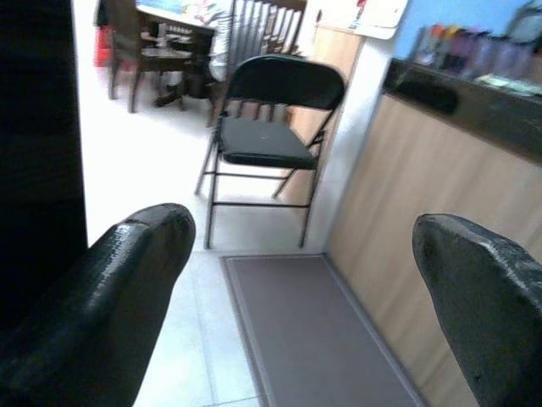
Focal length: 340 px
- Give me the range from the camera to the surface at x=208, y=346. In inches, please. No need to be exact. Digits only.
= 40
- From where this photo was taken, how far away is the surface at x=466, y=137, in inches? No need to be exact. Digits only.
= 35
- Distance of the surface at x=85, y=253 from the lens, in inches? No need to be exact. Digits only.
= 3
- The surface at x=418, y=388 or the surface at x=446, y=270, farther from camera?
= surface at x=418, y=388
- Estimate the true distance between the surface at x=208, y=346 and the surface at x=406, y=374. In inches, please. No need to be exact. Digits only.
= 25
